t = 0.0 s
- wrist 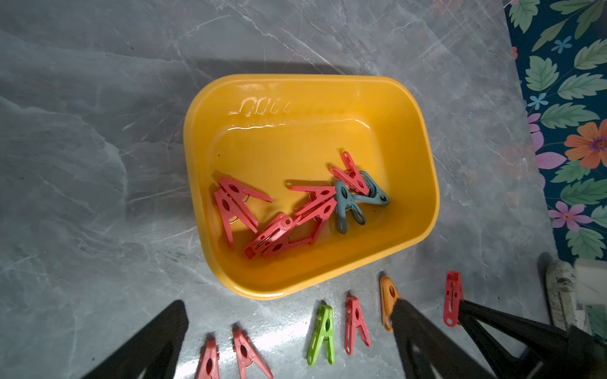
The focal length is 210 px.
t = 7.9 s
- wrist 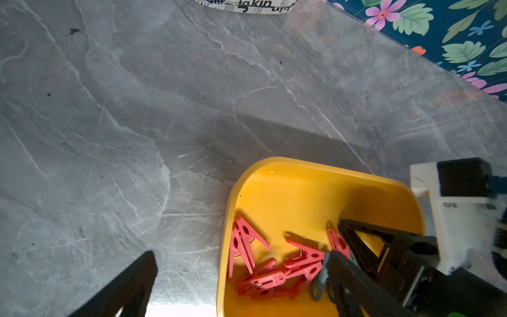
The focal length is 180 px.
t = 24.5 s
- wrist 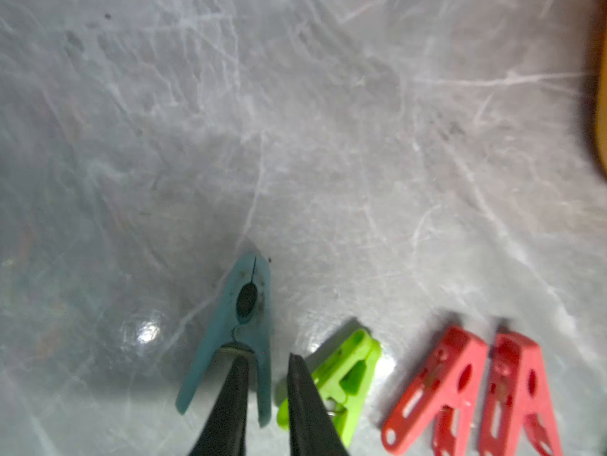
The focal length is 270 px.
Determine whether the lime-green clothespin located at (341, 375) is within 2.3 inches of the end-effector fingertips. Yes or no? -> yes
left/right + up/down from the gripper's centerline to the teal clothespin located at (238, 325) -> left 0.5 inches, up 0.3 inches
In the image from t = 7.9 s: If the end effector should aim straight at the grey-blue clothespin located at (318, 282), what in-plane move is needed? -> right 3.6 inches, down 5.6 inches
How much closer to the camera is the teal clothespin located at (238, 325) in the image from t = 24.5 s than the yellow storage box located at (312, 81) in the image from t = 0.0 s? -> 3.3 inches
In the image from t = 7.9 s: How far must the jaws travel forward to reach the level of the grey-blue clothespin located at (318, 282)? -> 2.8 inches
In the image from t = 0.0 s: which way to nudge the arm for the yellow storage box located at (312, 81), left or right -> right
